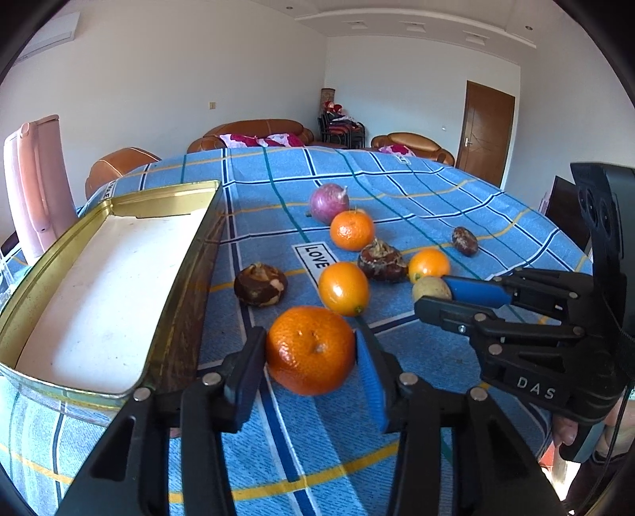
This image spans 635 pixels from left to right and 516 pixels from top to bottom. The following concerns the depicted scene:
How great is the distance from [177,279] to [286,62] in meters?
4.07

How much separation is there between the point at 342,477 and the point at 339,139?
4.13 metres

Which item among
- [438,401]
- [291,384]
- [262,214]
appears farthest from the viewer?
[262,214]

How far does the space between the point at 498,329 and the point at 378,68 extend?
4671 mm

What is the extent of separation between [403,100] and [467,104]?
44.45 inches

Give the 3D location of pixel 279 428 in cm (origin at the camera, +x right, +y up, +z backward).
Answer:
(-1.6, -8.0, -10.4)

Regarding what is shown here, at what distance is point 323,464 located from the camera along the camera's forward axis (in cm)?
8.8

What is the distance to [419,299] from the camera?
5.62 inches

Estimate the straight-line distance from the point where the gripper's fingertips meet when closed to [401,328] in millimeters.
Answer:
75

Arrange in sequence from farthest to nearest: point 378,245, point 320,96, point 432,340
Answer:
point 320,96 → point 378,245 → point 432,340

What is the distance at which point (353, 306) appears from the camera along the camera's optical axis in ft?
0.52

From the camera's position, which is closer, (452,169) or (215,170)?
(215,170)

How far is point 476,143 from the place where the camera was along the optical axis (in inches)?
114.45

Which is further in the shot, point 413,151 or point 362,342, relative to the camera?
point 413,151

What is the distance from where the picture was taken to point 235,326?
0.525 feet

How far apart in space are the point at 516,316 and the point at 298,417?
0.22 m

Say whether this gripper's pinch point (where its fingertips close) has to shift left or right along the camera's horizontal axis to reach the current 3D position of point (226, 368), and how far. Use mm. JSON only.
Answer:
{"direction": "left", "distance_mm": 32}

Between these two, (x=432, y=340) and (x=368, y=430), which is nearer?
(x=368, y=430)

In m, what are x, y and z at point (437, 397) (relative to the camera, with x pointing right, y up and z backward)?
(0.042, -0.041, -0.064)

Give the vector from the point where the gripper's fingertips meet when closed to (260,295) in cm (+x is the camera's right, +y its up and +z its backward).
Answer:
(-3.5, 1.8, -3.7)

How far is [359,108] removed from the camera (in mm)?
3530

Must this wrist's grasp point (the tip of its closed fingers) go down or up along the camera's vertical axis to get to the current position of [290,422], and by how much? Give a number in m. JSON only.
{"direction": "down", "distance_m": 0.043}

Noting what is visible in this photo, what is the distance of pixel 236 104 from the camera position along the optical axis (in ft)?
7.94

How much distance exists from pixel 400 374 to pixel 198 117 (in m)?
2.99

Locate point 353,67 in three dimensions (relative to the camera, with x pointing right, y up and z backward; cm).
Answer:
(77.4, 363.6, -314.2)

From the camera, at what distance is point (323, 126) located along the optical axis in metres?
3.56

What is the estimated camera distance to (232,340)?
149 millimetres
